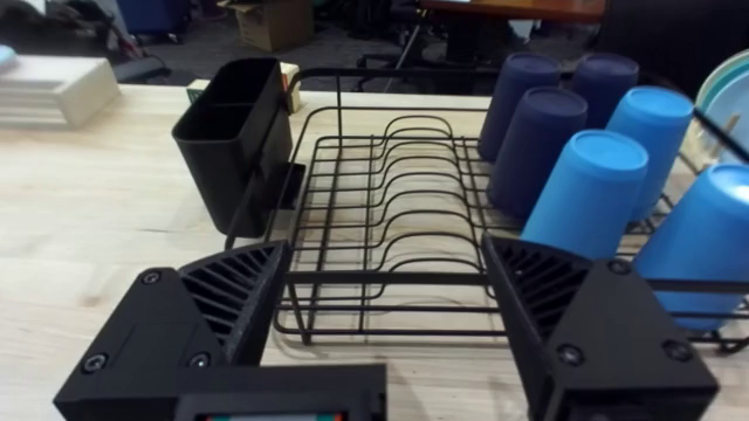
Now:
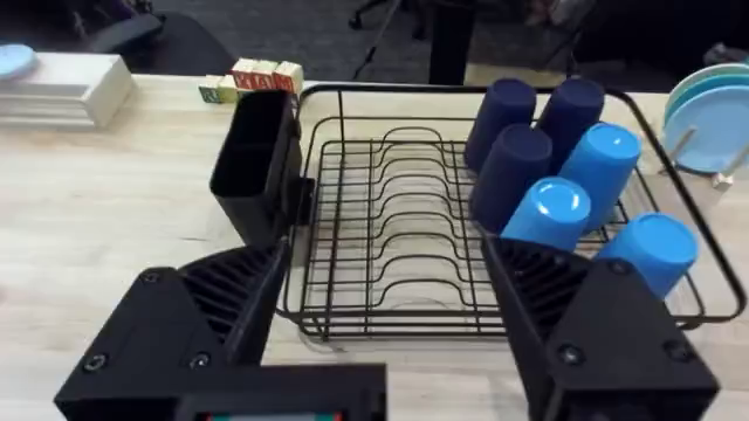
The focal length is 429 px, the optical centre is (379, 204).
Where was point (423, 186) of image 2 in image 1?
[432, 182]
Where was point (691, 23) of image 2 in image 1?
[691, 77]
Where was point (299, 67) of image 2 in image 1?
[296, 67]
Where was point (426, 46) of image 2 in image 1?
hidden
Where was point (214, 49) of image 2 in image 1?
hidden
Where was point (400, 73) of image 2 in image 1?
hidden
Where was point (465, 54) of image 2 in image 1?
hidden
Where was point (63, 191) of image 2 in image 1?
[14, 183]
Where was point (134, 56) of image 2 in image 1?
hidden
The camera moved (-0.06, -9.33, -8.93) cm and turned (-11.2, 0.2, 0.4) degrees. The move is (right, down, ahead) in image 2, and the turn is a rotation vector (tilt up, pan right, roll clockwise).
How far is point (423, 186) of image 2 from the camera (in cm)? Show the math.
In image 1: (432, 182)
Lens distortion: small
Corrected for the turn = (432, 182) rotated by (11.2, -0.2, -0.4) degrees = (432, 96)
Disparity in y = 96 - 186 = -90 px
Pixels from centre = 96 - 204 = -108 px
Depth = (focal length · move down - pixels from centre · move ahead) / disparity = (429 · (-9.33) - (-108) · (-8.93)) / (-90) = (-4002.57 - 964.44) / (-90) = -4967.01 / (-90) = 55.2 cm
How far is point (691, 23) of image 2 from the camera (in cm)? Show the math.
In image 1: (691, 77)
Lens distortion: small
Corrected for the turn = (691, 77) rotated by (11.2, -0.2, -0.4) degrees = (713, -23)
Disparity in y = -23 - 23 = -46 px
Pixels from centre = -23 - 204 = -227 px
Depth = (focal length · move down - pixels from centre · move ahead) / disparity = (429 · (-9.33) - (-227) · (-8.93)) / (-46) = (-4002.57 - 2027.11) / (-46) = -6029.68 / (-46) = 131.1 cm
